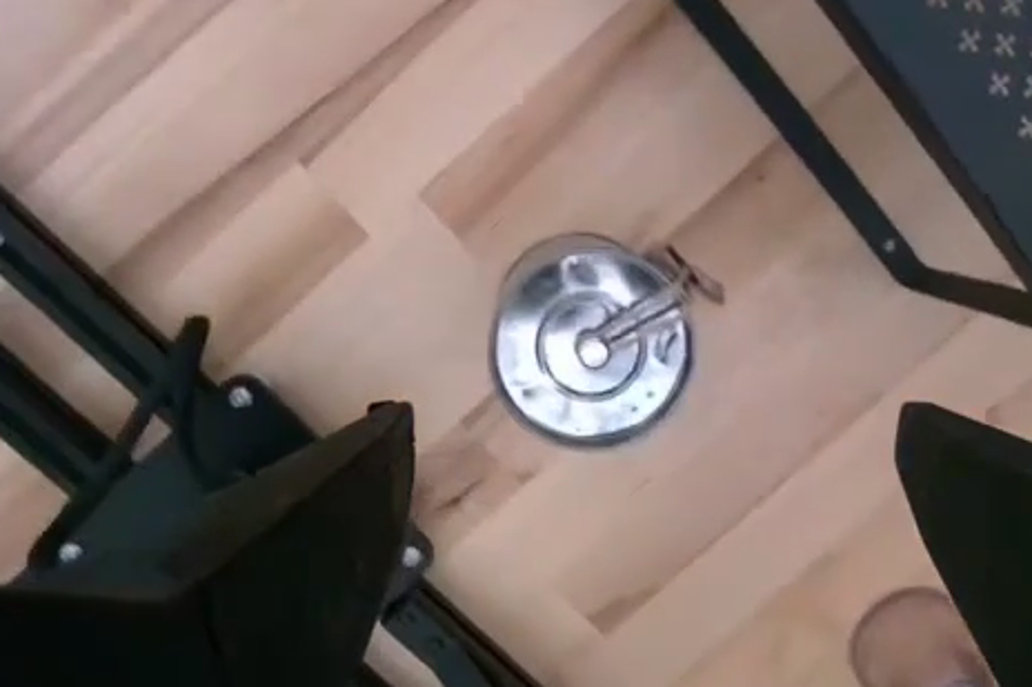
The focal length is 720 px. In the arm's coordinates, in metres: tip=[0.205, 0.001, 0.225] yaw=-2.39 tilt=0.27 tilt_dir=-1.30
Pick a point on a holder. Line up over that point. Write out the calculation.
Holder: at (594, 343)
Going straight down, the gripper lands at: (576, 321)
Gap right in the picture ≈ 0.007 m
Gap up in the picture ≈ -0.008 m
Picture right, in the arm's axes = (cos(yaw), sin(yaw)) = (cos(-2.39), sin(-2.39)) = (-0.731, -0.683)
Picture up, in the arm's axes = (-sin(yaw), cos(yaw)) = (0.683, -0.731)
Move = gap right × picture right + gap up × picture up = 0.007 × (-0.731, -0.683) + (-0.008) × (0.683, -0.731) = (-0.011, 0.001) m
Target = tip + move = (0.205, 0.001) + (-0.011, 0.001) = (0.194, 0.002) m
Distance to move = √((-0.011)² + 0.001²) = 0.011 m
Lined up before moving (within 0.02 m)? 0.011 < 0.02, so yes
